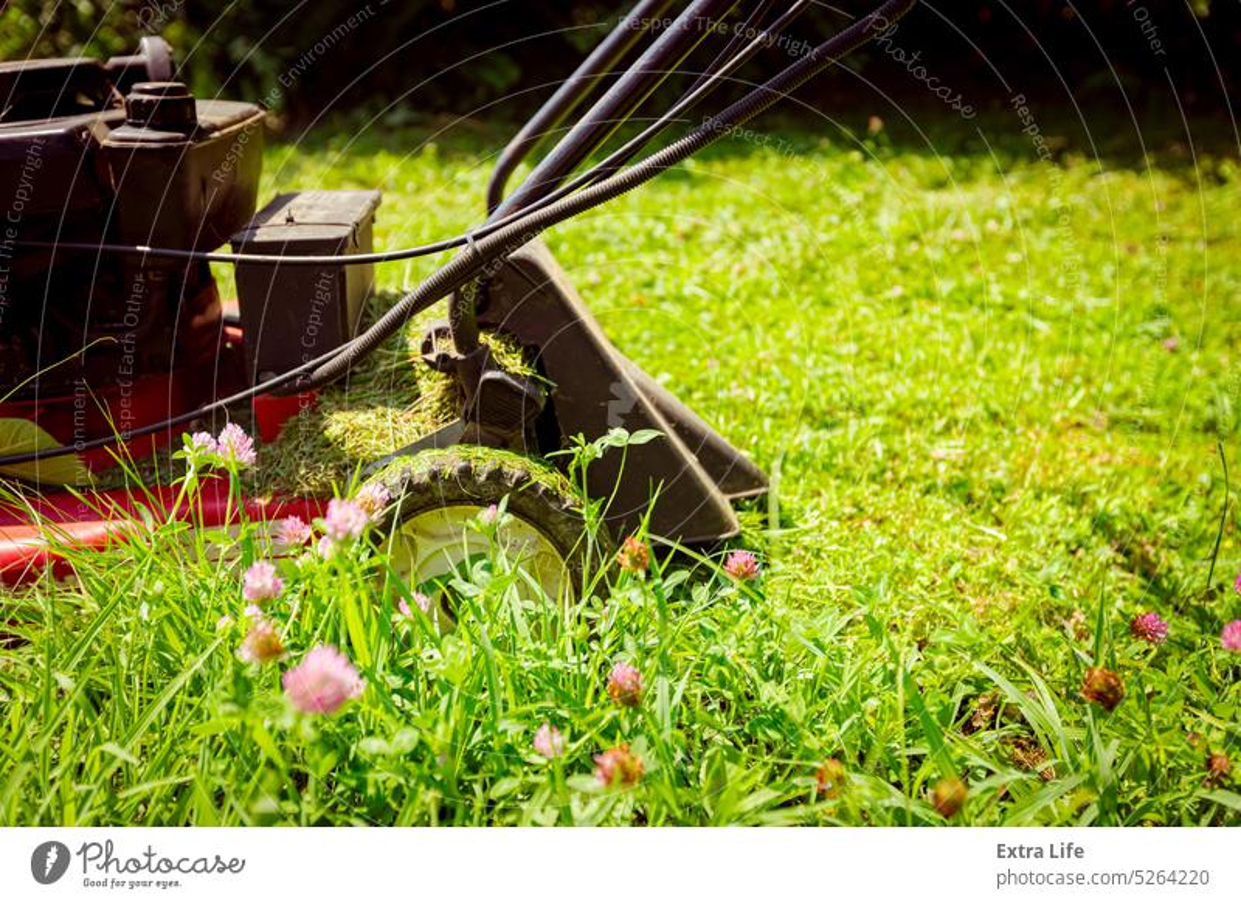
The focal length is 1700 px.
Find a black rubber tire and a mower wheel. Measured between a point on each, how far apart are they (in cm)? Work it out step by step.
Black rubber tire: at (492, 487), depth ≈ 137.9 cm
Mower wheel: at (463, 528), depth ≈ 141.2 cm
Gap across the image ≈ 4.4 cm
Depth gap = 141.2 - 137.9 = 3.3 cm
Straight-line distance = √(gap across the image² + depth gap²) = √(4.4² + 3.3²) = 5.5 cm
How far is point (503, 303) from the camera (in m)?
1.45
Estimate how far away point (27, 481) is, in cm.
151.7
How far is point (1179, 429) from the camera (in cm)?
197.2
